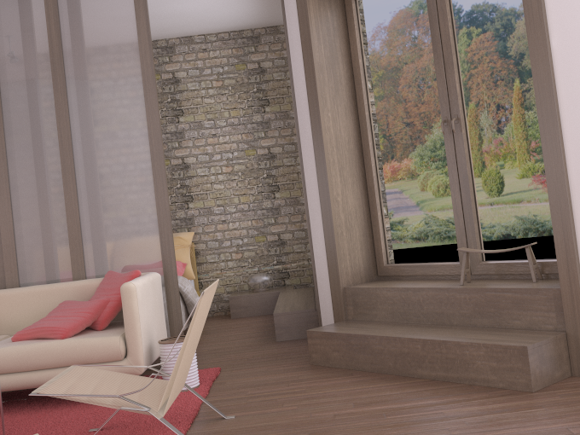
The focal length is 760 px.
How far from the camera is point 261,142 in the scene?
342 inches

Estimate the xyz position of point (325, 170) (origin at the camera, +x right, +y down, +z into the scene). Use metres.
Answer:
(0.26, -0.35, 5.60)

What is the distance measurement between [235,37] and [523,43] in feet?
15.3

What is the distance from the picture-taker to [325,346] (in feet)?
17.1

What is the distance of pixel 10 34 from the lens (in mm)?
5944

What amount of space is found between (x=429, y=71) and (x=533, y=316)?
186 cm

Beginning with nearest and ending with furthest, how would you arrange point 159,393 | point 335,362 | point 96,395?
1. point 96,395
2. point 159,393
3. point 335,362

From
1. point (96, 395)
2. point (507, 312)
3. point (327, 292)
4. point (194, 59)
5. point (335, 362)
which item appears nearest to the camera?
point (96, 395)

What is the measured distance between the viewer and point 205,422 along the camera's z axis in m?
4.17

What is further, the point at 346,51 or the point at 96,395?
the point at 346,51

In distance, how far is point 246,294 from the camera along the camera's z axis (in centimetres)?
830

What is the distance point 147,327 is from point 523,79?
2.90 metres

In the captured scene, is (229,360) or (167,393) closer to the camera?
(167,393)

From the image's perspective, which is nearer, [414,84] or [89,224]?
[414,84]

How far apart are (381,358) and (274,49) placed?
191 inches

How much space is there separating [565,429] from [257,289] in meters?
5.37

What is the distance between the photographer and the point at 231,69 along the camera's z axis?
8690 mm

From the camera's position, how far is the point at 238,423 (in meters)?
4.07

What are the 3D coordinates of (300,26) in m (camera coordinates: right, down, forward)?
(0.08, -1.44, 5.65)

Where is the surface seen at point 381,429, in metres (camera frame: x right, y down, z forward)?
(0.44, 1.01, 3.66)

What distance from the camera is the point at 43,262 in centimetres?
596

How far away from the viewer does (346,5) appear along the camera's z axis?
578 centimetres

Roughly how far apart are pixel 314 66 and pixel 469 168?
1.40 metres
